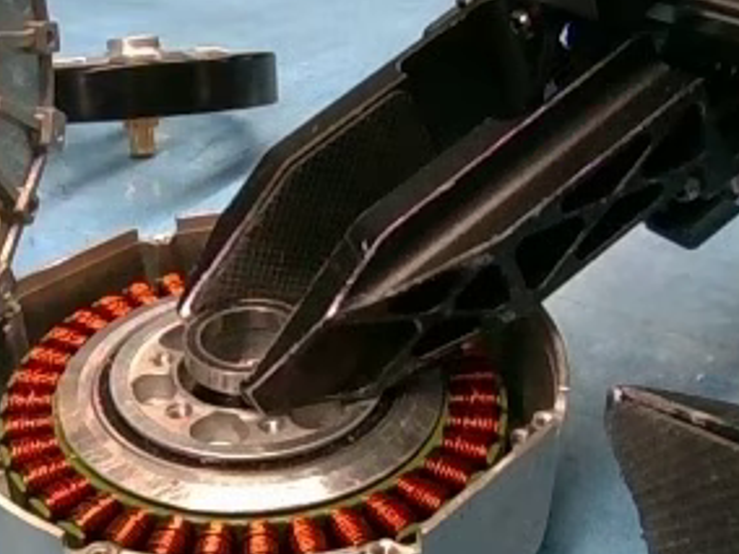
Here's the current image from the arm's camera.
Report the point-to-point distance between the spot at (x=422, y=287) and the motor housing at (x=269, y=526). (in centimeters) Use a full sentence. The real-world distance between the spot at (x=422, y=287) and the motor housing at (x=269, y=526) is approximately 3.7 centimeters.
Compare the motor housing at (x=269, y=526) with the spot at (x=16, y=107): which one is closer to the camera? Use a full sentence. The motor housing at (x=269, y=526) and the spot at (x=16, y=107) differ in depth, and the closer of them is the motor housing at (x=269, y=526).
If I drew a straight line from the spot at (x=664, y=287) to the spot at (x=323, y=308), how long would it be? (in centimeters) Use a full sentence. The spot at (x=323, y=308) lies at a distance from the spot at (x=664, y=287) of about 11.0 centimeters.
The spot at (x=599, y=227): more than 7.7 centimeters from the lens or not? yes
